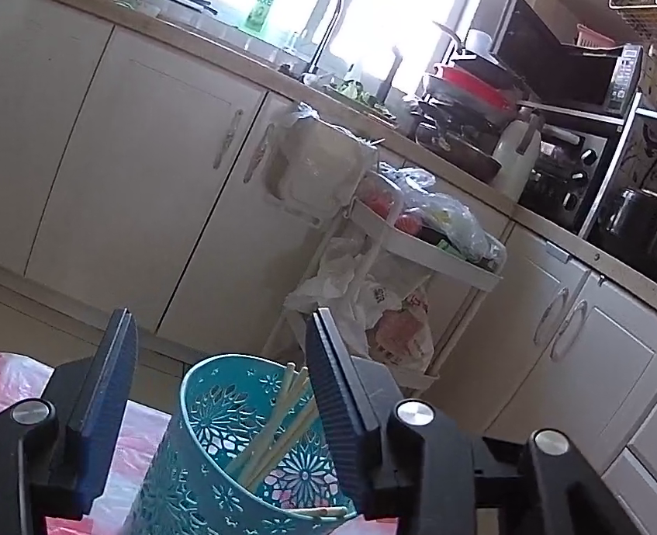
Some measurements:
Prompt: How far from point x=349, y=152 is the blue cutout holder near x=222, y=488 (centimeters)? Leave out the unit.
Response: 80.0

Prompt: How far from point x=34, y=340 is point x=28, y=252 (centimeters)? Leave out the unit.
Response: 22.4

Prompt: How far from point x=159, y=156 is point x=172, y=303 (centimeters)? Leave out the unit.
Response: 37.1

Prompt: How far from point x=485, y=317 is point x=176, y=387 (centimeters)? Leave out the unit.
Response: 82.0

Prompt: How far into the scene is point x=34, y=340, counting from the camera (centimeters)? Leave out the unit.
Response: 97.3

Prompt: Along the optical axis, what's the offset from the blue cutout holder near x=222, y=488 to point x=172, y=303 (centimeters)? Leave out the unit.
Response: 93.2

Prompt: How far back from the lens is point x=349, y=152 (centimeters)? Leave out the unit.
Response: 93.2

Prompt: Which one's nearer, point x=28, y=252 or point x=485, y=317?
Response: point x=28, y=252

